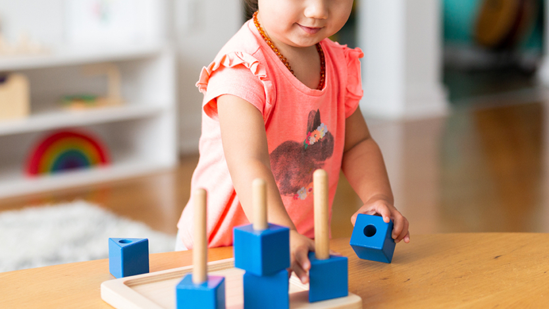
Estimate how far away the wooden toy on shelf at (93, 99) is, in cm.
272.7
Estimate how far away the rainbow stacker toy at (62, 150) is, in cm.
260.0
